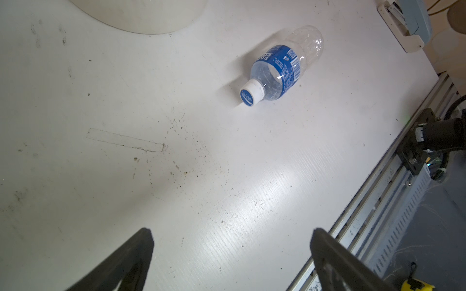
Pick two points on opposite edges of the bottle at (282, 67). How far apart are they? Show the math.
Real span ~ 6.2 cm
Endpoints: (267, 51), (296, 82)
Apparent span = sqrt((296 - 267)**2 + (82 - 51)**2) = 42 px
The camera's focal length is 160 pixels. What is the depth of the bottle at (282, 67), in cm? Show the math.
Distance from the camera = focal length * real span / apparent span = 160 * 6.2 / 42 = 23.6 cm
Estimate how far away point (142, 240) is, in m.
0.09
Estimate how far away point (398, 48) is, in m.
0.45
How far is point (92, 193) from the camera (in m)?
0.18
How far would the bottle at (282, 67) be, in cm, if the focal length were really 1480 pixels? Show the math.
Distance from the camera = focal length * real span / apparent span = 1480 * 6.2 / 42 = 218.5 cm
